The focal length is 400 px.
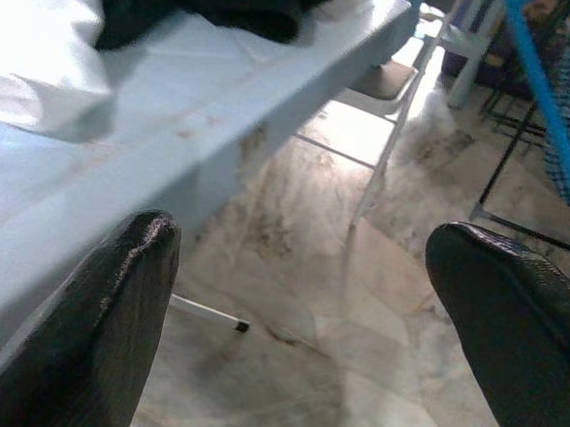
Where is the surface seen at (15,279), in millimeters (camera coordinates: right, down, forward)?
(-89, 22, 129)

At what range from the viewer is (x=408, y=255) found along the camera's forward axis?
1165 millimetres

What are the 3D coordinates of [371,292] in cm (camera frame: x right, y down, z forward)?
(22.7, 20.8, 103.6)

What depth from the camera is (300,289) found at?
0.997m

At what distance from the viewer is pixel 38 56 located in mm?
187

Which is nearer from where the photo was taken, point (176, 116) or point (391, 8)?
point (176, 116)

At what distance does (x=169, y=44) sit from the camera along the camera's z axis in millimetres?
273

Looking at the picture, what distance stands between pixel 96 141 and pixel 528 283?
183 mm

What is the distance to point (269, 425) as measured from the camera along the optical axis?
0.786m

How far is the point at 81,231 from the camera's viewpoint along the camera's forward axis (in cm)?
14.8

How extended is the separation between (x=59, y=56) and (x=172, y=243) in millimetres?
155

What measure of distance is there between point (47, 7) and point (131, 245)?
0.190 m

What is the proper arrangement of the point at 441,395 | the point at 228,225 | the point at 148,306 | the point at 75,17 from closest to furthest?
the point at 148,306 < the point at 75,17 < the point at 441,395 < the point at 228,225

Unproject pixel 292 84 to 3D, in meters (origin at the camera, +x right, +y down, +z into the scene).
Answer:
(0.005, -0.087, 0.265)

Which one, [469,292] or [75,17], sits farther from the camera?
[75,17]

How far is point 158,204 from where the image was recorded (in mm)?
173

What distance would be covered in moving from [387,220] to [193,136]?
3.662 ft

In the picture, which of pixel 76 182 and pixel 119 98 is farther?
pixel 119 98

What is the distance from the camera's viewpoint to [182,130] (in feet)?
0.674

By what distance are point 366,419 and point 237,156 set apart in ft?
2.579

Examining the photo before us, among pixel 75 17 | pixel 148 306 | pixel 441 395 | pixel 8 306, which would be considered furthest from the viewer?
pixel 441 395

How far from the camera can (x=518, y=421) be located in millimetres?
69

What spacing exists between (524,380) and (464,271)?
0.081ft
